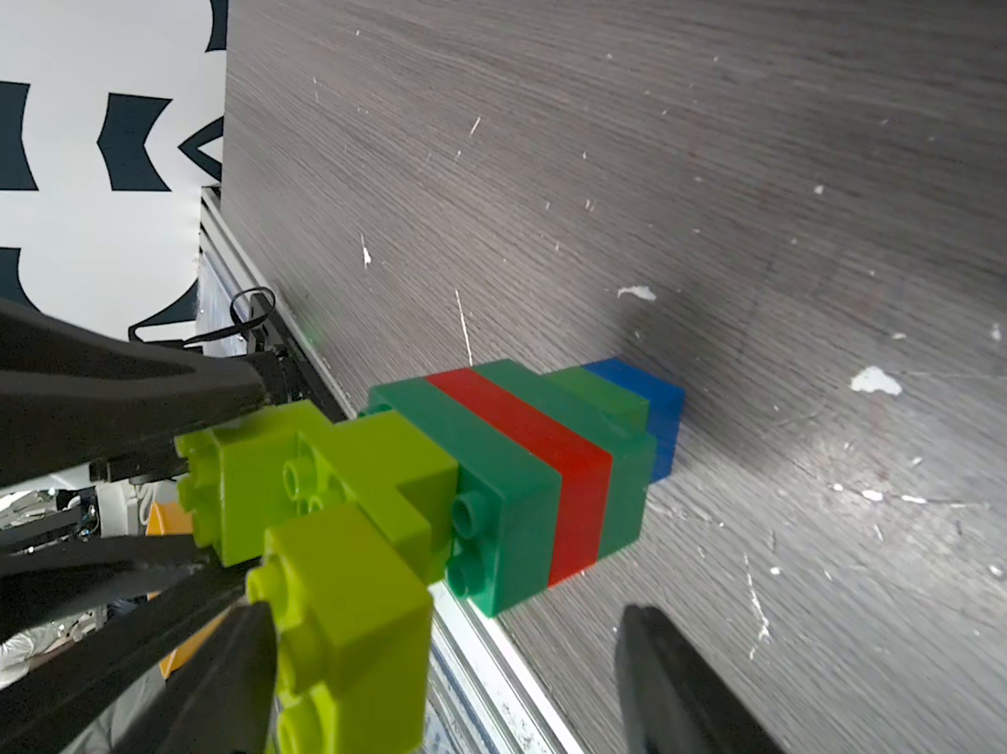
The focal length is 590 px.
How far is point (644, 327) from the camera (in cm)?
21.4
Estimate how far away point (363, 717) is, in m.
0.099
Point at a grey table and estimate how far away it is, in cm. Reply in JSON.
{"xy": [831, 39], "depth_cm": 15.6}
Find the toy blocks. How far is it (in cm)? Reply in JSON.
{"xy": [519, 489], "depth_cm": 13.9}
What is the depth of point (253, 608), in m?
0.090
